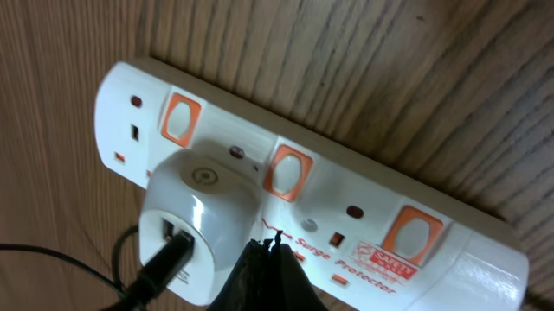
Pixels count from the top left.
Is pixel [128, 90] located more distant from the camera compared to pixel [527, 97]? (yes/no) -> Yes
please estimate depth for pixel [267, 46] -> Roughly 11.9 cm
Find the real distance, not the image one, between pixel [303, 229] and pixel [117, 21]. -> Roughly 13.9 cm
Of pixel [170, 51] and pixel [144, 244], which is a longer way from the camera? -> Pixel [170, 51]
